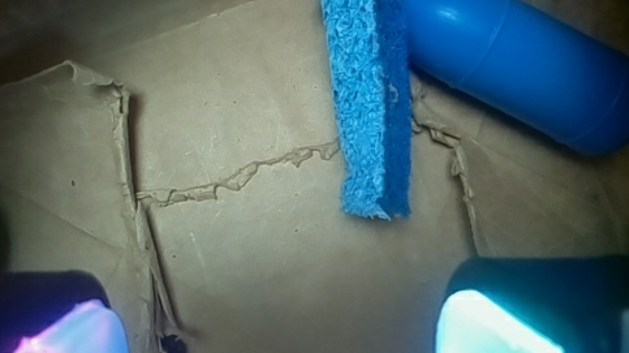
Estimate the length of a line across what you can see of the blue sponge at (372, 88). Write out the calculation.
Actual span ≈ 2.0 cm
Endpoints: (334, 93), (409, 84)
Span in the image = √((409 - 334)² + (93 - 84)²) = 76 px
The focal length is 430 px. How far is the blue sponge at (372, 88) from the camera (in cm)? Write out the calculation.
Distance from the camera = focal length · actual span / span in the image = 430 · 2.0 / 76 = 11.3 cm
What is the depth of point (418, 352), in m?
0.139
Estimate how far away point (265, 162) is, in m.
0.151
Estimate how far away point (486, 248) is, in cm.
14.2
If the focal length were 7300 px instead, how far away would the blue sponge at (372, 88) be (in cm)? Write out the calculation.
Distance from the camera = focal length · actual span / span in the image = 7300 · 2.0 / 76 = 192.1 cm
